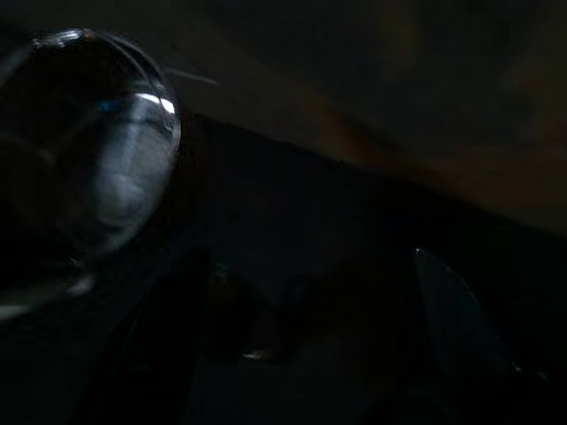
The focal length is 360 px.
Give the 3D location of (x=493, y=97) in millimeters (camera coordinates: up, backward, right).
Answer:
(74, -242, 144)

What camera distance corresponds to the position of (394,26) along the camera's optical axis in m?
0.214

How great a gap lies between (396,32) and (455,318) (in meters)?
0.191

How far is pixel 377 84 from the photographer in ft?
0.955

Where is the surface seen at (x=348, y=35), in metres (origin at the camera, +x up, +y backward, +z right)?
(0.117, -0.243, 0.045)

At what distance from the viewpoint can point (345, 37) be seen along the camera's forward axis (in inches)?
9.73

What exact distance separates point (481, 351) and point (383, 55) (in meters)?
0.221

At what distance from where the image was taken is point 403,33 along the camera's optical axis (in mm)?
216

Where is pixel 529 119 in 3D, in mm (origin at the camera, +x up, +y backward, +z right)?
(61, -249, 174)

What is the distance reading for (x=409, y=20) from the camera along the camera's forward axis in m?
0.204

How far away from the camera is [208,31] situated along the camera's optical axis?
0.339 metres

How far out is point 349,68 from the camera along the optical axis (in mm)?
287

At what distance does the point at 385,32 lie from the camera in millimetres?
223

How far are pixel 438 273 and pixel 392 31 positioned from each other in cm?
17.5

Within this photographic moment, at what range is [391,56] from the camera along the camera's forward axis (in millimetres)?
245
